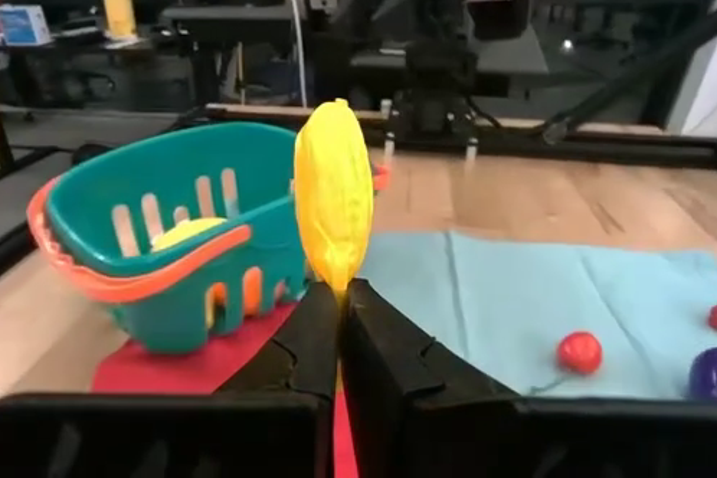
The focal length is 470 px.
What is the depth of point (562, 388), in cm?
27.7
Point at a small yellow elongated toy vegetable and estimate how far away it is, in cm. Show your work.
Position in the image: (334, 180)
Edges: (295, 205), (372, 199)
Size in pixels = sqrt((372 - 295)**2 + (205 - 199)**2) = 77 px
Physical size ~ 1.8 cm
Depth = focal length * physical size / size in pixels = 470 * 1.8 / 77 = 11.0 cm
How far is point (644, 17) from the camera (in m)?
3.030
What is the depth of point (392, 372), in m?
0.065
